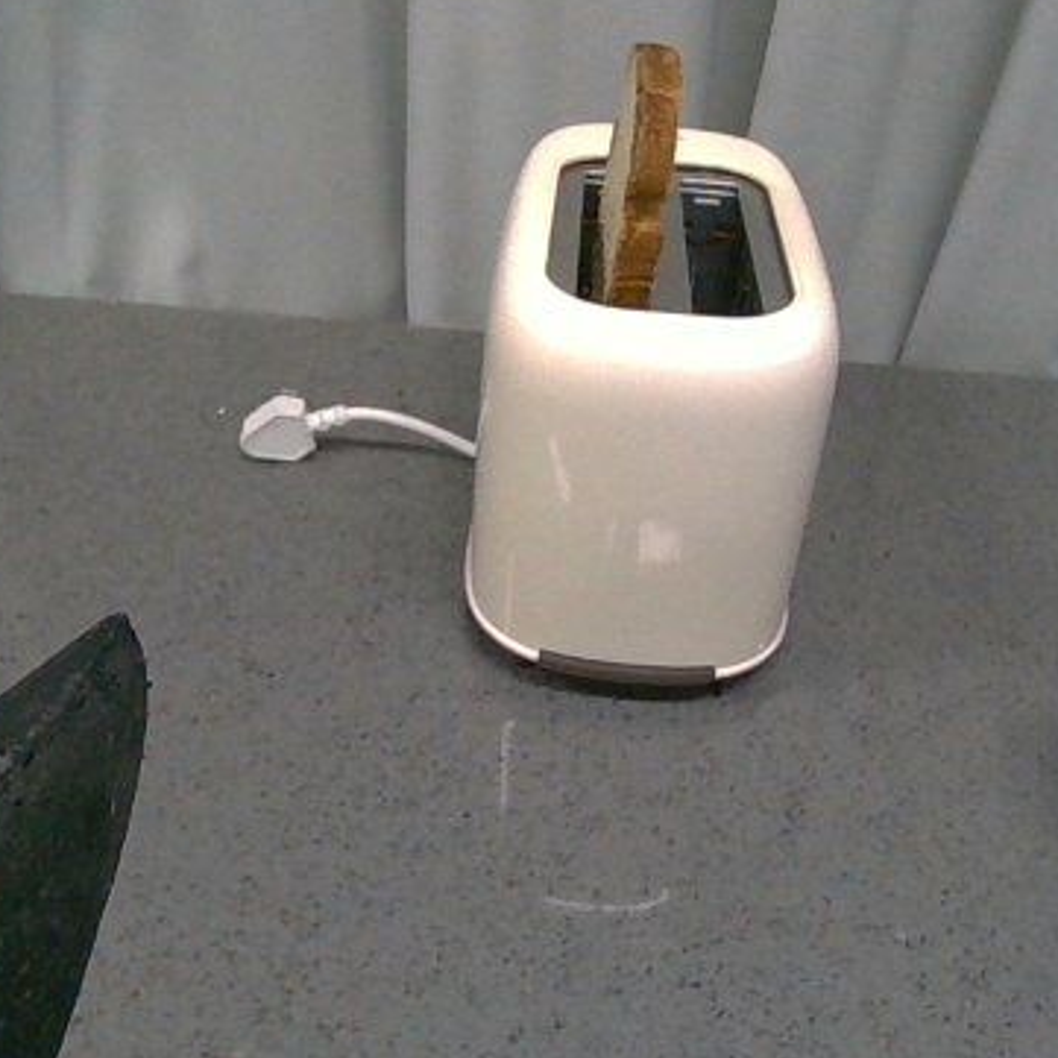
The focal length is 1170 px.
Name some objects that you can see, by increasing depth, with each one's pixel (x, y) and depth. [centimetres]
1. bread slice: [637, 186], 39.5 cm
2. white toaster: [643, 479], 41.8 cm

